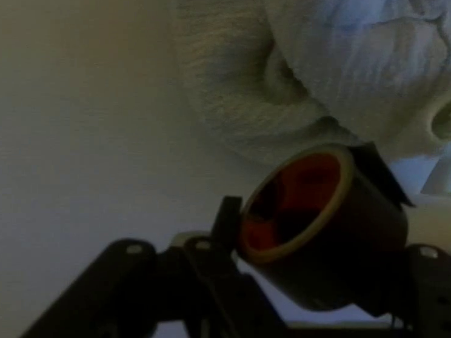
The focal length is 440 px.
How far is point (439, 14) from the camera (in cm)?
18.9
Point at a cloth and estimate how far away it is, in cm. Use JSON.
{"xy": [322, 63], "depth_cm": 18.7}
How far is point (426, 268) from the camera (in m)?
0.111
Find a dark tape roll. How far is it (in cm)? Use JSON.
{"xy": [324, 219], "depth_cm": 12.3}
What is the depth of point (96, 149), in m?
0.251
